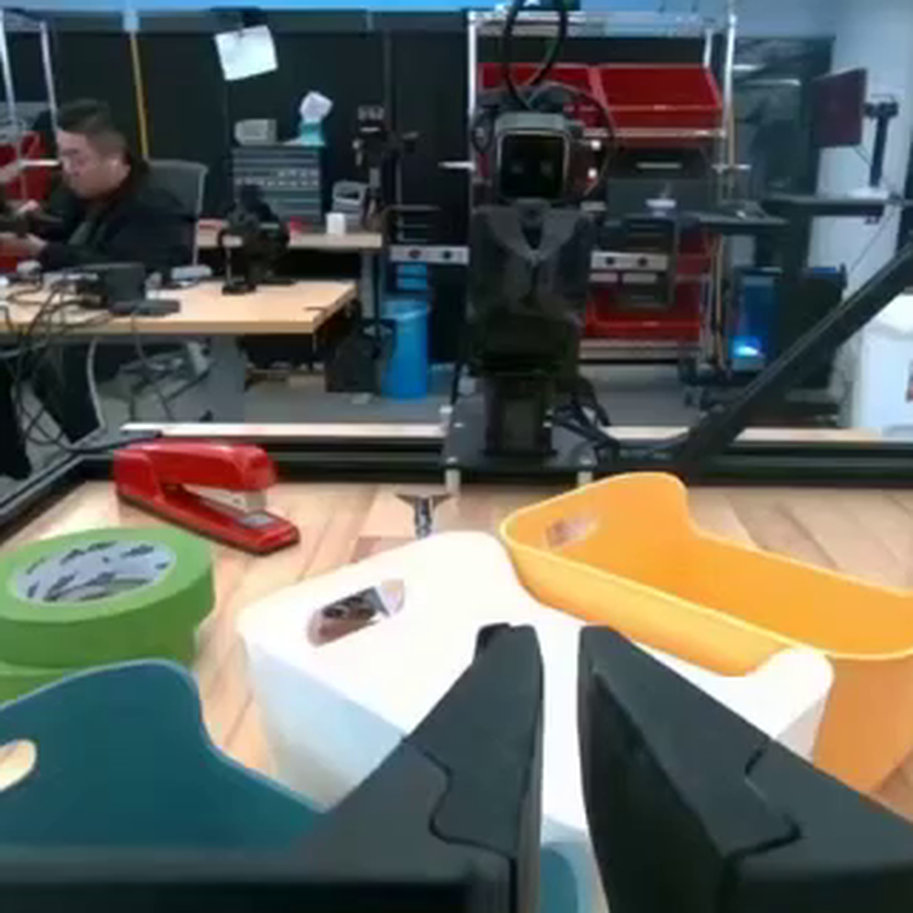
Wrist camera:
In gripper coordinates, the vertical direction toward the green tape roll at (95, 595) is down.
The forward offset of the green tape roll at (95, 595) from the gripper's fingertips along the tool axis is 317 mm.
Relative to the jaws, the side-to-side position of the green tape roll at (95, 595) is 202 mm to the left.
